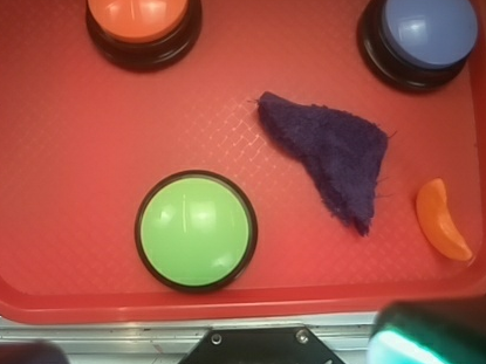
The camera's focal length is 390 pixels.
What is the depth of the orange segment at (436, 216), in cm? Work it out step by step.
Physical size: about 6.2 cm
Endpoints: (424, 184), (454, 260)
Size in the image = sqrt((454 - 424)^2 + (260 - 184)^2) = 82 px
Depth = focal length * physical size / size in the image = 390 * 6.2 / 82 = 29.5 cm
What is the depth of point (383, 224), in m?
0.293
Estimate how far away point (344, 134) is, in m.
0.268
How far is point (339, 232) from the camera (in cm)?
29.1
